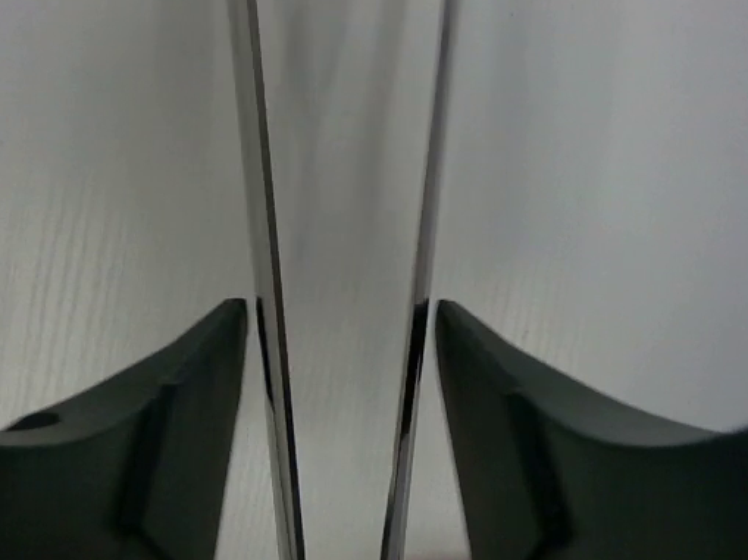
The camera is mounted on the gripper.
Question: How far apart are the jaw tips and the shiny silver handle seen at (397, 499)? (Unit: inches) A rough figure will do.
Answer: Approx. 4in.

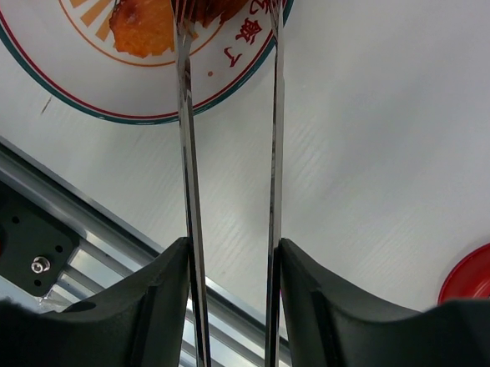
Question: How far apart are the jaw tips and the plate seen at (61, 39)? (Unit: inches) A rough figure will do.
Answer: Approx. 7in.

